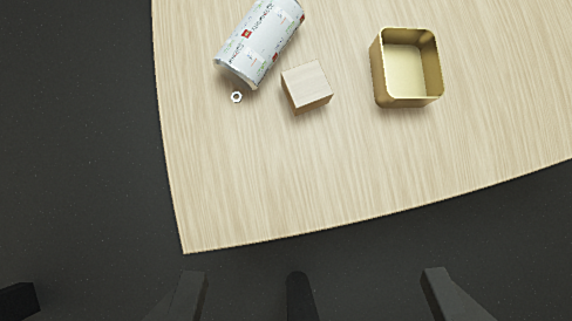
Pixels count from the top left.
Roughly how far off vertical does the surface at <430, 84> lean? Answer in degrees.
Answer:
2
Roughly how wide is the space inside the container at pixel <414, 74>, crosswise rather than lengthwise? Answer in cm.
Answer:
7.7
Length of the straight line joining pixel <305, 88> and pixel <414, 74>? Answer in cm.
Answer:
17.0
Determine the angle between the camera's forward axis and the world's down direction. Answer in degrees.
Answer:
4
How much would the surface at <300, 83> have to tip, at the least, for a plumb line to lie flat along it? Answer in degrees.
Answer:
90
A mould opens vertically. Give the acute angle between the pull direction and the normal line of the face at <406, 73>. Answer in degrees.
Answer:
0
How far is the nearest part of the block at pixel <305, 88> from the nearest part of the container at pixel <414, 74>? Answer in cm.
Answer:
6.4
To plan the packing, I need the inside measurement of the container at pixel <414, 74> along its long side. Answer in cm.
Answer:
9.2
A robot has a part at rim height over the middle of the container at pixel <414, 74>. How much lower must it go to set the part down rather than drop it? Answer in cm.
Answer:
5.3
